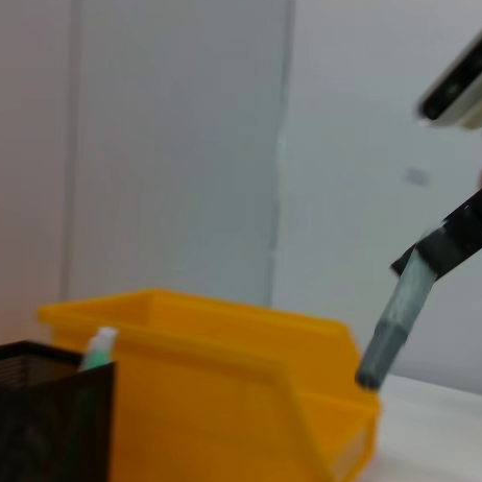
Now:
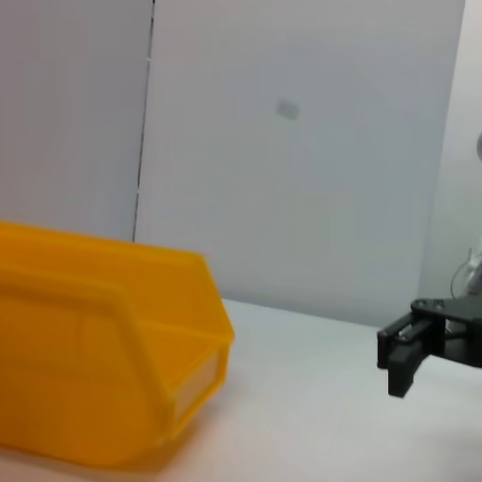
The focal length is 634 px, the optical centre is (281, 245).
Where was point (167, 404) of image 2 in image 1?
[326, 476]
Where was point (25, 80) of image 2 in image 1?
[180, 160]
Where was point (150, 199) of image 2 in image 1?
[285, 266]
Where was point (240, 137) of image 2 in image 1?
[373, 204]
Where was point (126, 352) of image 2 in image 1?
[286, 421]
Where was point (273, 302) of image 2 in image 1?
[409, 370]
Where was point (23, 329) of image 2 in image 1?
[189, 394]
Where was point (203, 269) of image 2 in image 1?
[350, 338]
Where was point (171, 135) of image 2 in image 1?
[305, 204]
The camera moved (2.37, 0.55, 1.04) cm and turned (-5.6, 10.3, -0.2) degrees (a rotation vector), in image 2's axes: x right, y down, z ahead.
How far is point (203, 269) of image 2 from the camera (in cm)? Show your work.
Same point in image 1: (350, 338)
Lens distortion: small
With the camera's turn undone = (350, 338) rotated by (5.6, -10.3, 0.2) degrees = (235, 275)
Shift in x = 235 − 203 = 32 px
Pixels from centre = 235 − 281 = -46 px
Depth = (focal length × move right − pixels from centre × move ahead) / shift = (634 × 2.37 − (-46) × 1.04) / 32 = (1502.58 − (-47.84)) / 32 = 1550.42 / 32 = 48.5 cm
